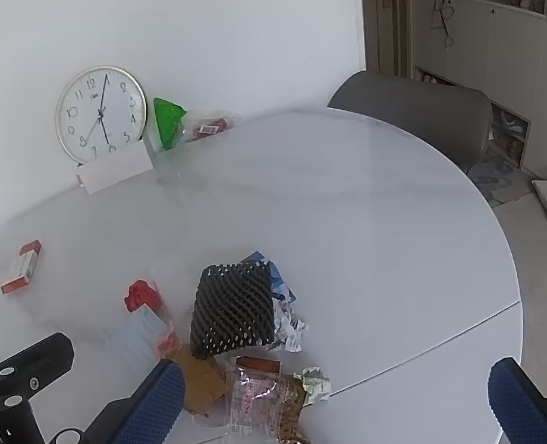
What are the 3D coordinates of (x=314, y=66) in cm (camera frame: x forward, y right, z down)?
(98.7, 10.4, -44.9)

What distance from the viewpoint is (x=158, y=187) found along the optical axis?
2.712 feet

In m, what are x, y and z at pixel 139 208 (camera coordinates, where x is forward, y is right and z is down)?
(0.775, -0.297, -0.035)

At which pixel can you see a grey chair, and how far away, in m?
(414, 116), 0.854 m

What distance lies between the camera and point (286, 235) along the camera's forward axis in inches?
23.88

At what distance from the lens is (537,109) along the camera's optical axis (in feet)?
5.100

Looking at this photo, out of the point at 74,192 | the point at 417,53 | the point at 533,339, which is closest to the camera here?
the point at 74,192

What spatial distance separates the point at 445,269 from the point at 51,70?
3.209ft

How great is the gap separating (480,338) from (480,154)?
536 millimetres

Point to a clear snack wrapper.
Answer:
(257, 397)

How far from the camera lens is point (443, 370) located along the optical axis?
14.44 inches

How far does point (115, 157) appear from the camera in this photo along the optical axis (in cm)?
85.7

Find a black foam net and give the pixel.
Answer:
[233, 308]

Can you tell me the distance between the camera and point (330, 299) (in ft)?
1.595

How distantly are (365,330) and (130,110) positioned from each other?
759mm

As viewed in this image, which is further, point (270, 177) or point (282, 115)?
point (282, 115)

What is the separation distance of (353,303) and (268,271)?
12.3 cm

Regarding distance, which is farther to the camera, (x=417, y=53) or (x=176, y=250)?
(x=417, y=53)

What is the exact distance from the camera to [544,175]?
164.7 cm

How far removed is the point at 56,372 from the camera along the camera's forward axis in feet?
0.427
